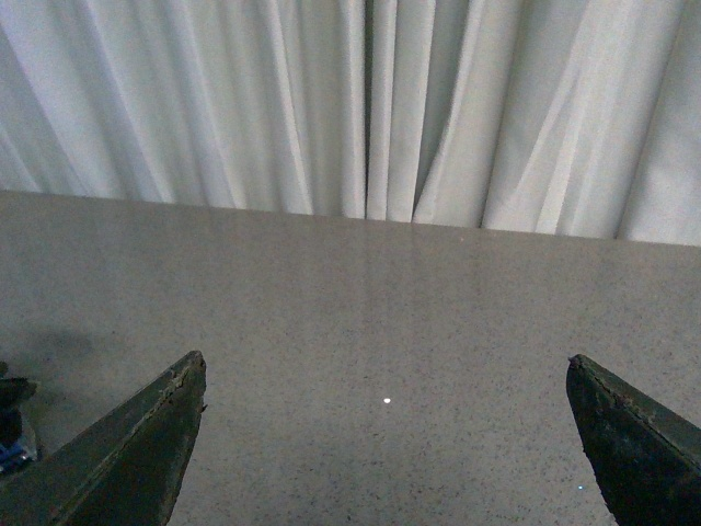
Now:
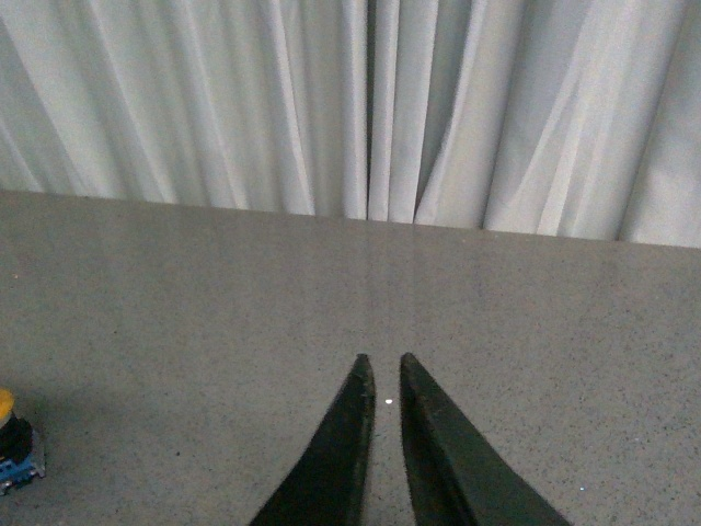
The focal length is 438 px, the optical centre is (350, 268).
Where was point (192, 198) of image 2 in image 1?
[190, 198]
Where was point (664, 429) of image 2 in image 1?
hidden
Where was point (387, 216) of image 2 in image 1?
[385, 215]
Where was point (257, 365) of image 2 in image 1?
[256, 364]
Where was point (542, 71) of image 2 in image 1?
[540, 69]
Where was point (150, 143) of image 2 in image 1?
[148, 142]
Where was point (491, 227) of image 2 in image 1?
[489, 225]
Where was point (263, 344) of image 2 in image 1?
[261, 344]
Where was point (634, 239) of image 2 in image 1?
[633, 237]
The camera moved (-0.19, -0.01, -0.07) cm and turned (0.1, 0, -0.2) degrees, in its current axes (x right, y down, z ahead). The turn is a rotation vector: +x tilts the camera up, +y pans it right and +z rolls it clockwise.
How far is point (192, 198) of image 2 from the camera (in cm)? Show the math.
In image 1: (190, 198)
Lens distortion: small
With the camera's turn undone = (190, 198) rotated by (-0.1, 0, 0.2) degrees = (190, 198)
Disparity in x = 190 - 192 = -2 px, too small to triangulate
Depth ≈ 78.2 cm
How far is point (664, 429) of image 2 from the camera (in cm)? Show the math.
In image 1: hidden, so can't triangulate
Depth ≈ 34.5 cm
